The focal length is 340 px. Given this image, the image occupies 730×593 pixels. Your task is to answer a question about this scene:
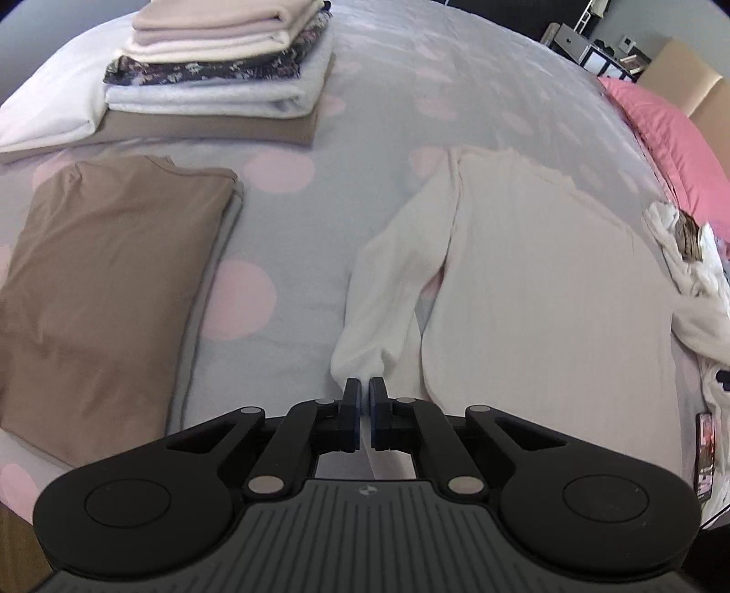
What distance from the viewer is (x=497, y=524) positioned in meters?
0.048

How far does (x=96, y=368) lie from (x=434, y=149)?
1.420 ft

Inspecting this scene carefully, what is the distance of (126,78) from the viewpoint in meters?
0.228

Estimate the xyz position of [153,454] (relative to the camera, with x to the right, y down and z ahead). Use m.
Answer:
(-0.049, 0.035, 0.061)

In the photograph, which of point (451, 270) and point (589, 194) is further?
point (589, 194)

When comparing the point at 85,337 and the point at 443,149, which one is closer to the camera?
the point at 85,337

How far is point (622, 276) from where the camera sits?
1.314 ft

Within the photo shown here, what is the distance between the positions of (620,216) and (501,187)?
30.3cm

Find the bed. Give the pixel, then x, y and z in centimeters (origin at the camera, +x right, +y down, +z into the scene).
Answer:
(374, 136), at (0.9, -20.9, 38.8)

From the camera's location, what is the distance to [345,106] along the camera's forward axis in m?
0.409

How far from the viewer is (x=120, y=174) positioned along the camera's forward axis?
0.238 meters

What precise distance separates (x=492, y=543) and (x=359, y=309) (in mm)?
238

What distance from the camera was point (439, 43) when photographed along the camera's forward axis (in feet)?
2.131

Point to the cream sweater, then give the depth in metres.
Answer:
(547, 283), 0.347 metres

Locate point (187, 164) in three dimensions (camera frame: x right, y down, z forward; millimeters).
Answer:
(-194, -150, 308)

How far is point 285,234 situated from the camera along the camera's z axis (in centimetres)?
29.5

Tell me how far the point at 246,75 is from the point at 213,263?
210 millimetres

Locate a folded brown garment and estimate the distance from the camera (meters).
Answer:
(100, 283), 0.197 meters

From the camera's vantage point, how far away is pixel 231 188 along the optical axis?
265 mm

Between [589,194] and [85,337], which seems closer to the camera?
[85,337]
